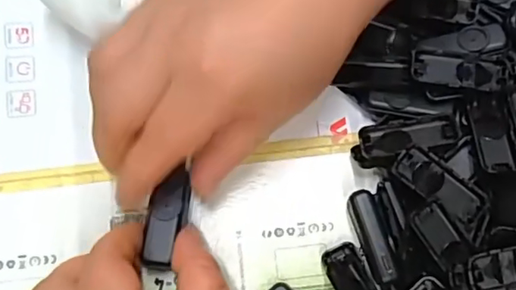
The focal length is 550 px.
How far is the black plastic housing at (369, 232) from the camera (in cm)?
26.1
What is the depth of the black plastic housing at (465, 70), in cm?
26.5
